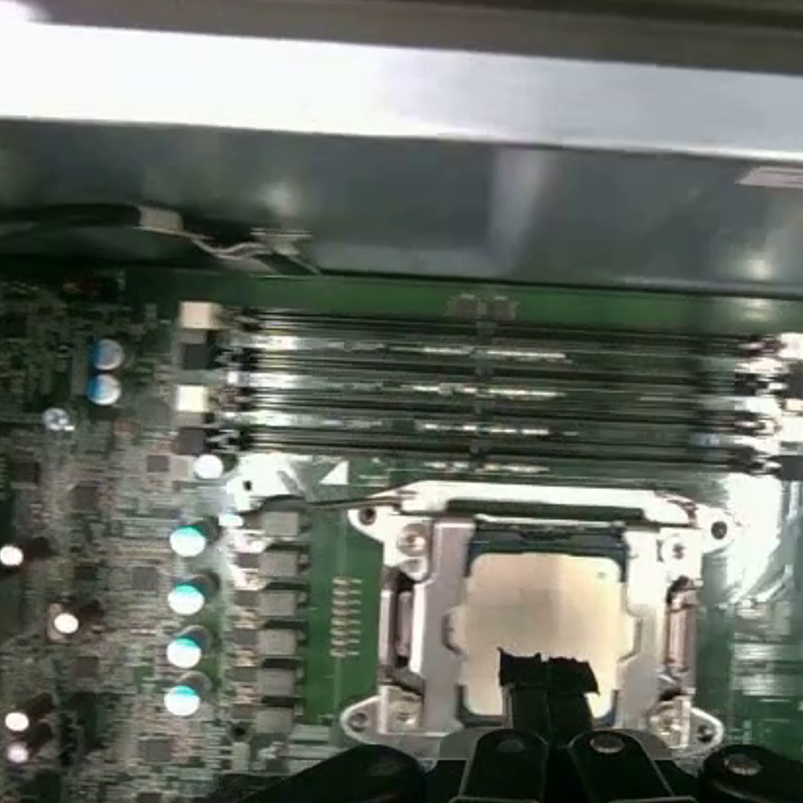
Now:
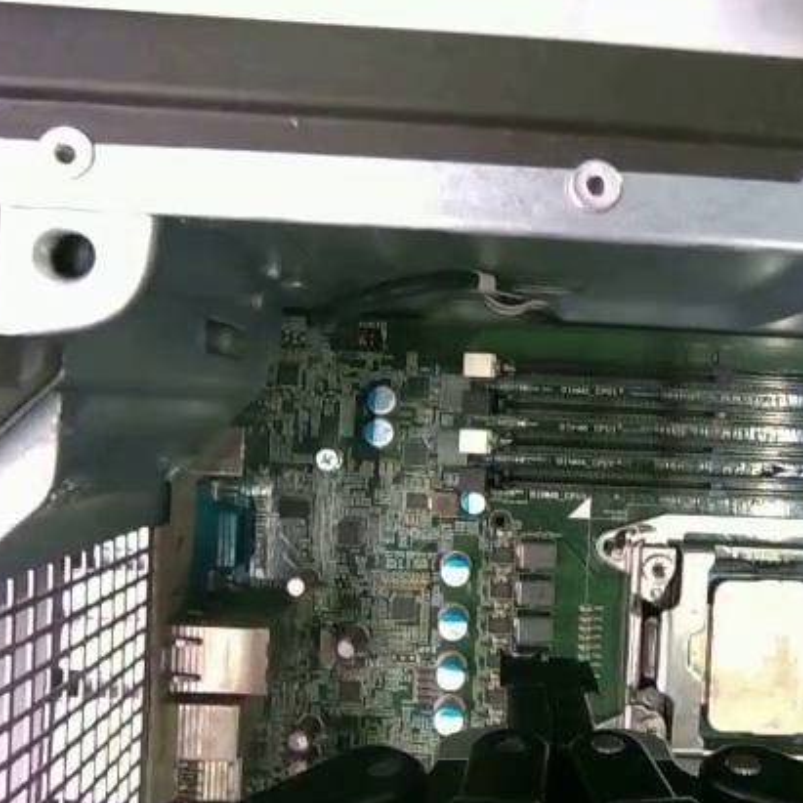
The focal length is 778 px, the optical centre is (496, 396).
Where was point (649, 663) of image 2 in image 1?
[403, 640]
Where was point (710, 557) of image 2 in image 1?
[468, 528]
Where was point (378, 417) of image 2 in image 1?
[102, 372]
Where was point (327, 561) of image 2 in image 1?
[61, 528]
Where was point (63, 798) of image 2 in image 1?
out of view
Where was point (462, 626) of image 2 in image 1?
[197, 598]
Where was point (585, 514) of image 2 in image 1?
[339, 480]
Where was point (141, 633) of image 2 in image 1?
out of view
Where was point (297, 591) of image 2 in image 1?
[14, 559]
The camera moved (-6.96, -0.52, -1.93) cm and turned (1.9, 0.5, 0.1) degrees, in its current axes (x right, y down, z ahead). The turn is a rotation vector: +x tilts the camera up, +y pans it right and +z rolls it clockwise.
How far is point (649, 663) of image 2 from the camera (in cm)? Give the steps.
Same point in image 1: (403, 640)
Lens distortion: small
Corrected for the turn = (403, 640) rotated by (-1.9, -0.5, -0.1) degrees = (395, 669)
Disparity in x = 395 - 649 = -254 px
Pixels from centre = 395 - 496 = -101 px
Depth = (focal length * move right - pixels from centre * move ahead) / disparity = (778 * (-6.96) - (-101) * (-1.93)) / (-254) = (-5414.88 - 194.93) / (-254) = -5609.81 / (-254) = 22.1 cm
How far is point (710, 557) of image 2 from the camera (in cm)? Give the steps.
Same point in image 1: (468, 528)
Lens distortion: small
Corrected for the turn = (468, 528) rotated by (-1.9, -0.5, -0.1) degrees = (461, 555)
Disparity in x = 461 - 710 = -249 px
Pixels from centre = 461 - 496 = -35 px
Depth = (focal length * move right - pixels from centre * move ahead) / disparity = (778 * (-6.96) - (-35) * (-1.93)) / (-249) = (-5414.88 - 67.55) / (-249) = -5482.43 / (-249) = 22.0 cm
